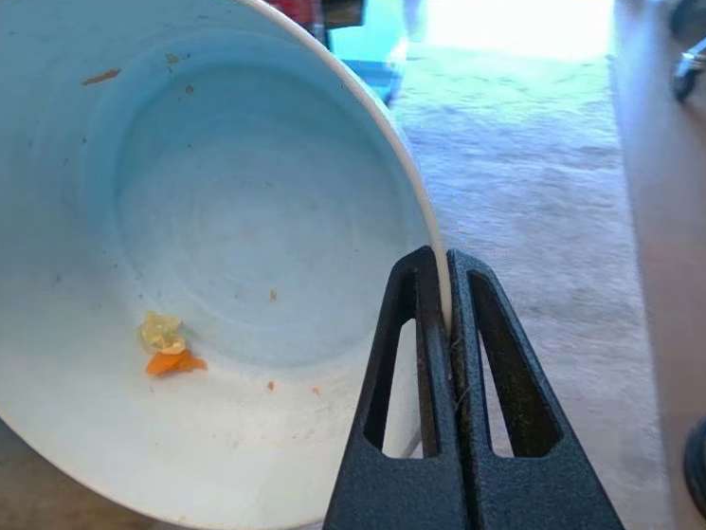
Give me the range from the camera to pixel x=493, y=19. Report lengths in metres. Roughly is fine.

1.75

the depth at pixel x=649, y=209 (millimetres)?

1164

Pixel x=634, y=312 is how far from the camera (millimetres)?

995

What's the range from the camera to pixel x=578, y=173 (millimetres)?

1249

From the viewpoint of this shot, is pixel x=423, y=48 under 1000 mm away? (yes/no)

No

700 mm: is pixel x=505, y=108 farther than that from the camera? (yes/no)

Yes

